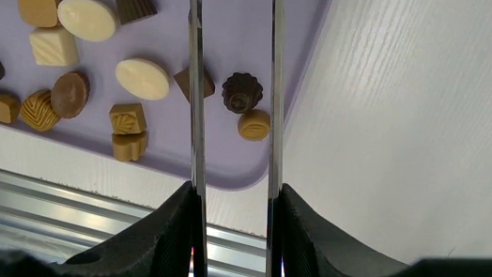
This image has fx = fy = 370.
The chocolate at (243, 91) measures 29 millimetres across.
